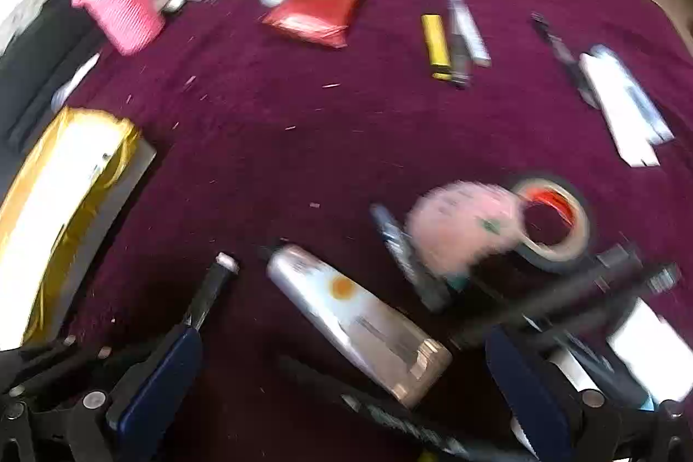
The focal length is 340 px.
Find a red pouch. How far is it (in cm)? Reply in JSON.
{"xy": [321, 5], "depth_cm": 27.8}
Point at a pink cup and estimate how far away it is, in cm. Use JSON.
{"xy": [120, 7], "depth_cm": 31.1}
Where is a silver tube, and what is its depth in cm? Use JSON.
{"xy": [354, 324], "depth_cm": 16.4}
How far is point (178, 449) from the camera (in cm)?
15.9
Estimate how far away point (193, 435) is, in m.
0.16
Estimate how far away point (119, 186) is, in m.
0.23
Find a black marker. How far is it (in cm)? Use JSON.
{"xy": [414, 423], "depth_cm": 13.6}
